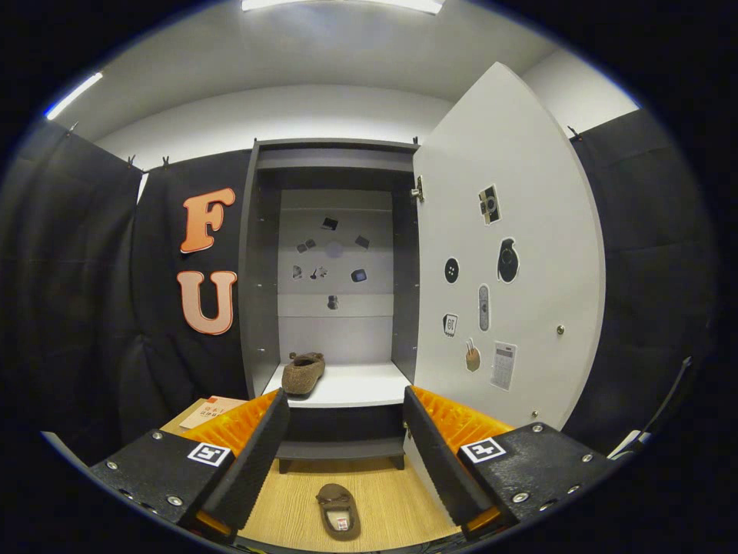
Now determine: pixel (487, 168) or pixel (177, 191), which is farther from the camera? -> Pixel (177, 191)
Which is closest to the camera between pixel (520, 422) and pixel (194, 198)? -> Pixel (520, 422)
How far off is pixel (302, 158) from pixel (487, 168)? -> 34.7 centimeters
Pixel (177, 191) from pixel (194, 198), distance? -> 12.1 centimeters
